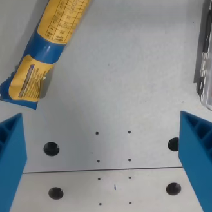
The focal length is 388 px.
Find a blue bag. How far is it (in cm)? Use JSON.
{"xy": [55, 31], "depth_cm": 35.0}
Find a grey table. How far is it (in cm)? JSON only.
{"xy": [142, 69], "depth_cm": 40.5}
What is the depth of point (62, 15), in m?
0.344
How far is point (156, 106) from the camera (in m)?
0.425
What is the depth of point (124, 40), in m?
0.392
